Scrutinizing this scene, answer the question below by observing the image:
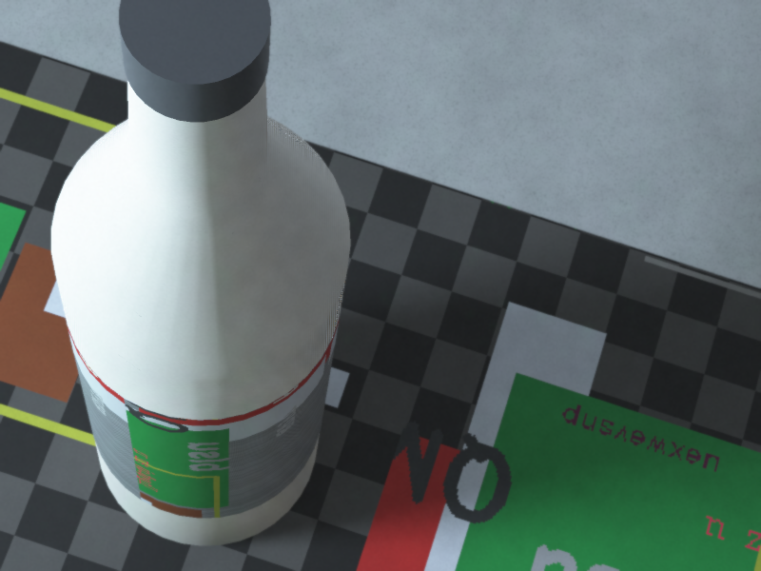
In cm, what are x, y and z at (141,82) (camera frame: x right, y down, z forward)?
(-4.8, -4.0, 37.2)

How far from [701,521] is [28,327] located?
0.807 ft

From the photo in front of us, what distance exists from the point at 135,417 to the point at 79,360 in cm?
2.2

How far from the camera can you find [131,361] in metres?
0.462

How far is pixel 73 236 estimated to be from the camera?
458mm

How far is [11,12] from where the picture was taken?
4.594ft

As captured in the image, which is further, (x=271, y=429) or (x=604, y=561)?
(x=604, y=561)

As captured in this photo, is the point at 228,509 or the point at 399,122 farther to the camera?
the point at 399,122

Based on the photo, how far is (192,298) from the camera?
17.40 inches

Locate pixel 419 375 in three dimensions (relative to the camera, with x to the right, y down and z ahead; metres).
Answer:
(0.014, 0.032, 0.664)

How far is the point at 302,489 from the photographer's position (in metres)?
0.643

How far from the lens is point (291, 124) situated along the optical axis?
1.386m

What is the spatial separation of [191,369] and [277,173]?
0.058 meters

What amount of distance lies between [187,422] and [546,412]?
0.649 feet

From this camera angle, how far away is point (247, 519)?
0.612m

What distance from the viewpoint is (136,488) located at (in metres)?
0.589

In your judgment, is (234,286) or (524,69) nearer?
(234,286)
